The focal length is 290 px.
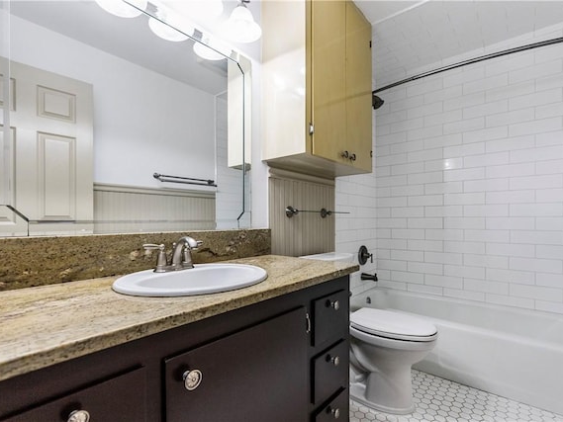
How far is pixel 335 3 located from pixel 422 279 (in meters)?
2.16

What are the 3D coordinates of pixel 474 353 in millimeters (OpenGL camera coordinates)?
(1207, -892, -1840)

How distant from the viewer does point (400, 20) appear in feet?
6.42

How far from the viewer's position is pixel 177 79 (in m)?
1.24

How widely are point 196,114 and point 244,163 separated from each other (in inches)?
13.4

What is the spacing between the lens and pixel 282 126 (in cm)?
146

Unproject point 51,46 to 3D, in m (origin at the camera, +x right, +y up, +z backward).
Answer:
(-0.72, 0.52, -0.90)

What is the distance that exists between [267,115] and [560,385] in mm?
2137

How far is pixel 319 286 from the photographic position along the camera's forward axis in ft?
3.32

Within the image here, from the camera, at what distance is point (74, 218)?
913mm

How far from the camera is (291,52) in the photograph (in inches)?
56.4

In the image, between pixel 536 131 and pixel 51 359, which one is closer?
pixel 51 359

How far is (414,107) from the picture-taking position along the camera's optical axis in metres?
2.61

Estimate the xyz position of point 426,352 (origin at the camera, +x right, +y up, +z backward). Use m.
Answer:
(0.77, -0.75, -1.55)

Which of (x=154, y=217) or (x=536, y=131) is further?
(x=536, y=131)

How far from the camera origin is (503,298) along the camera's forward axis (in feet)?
7.16

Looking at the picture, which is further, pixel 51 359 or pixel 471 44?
pixel 471 44

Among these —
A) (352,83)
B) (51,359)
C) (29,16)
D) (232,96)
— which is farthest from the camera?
(352,83)

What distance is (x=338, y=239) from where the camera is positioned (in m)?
2.21

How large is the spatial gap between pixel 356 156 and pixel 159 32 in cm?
118

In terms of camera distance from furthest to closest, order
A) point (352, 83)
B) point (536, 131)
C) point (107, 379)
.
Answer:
point (536, 131)
point (352, 83)
point (107, 379)

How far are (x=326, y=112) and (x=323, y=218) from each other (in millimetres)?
773

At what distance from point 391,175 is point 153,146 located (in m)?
2.21
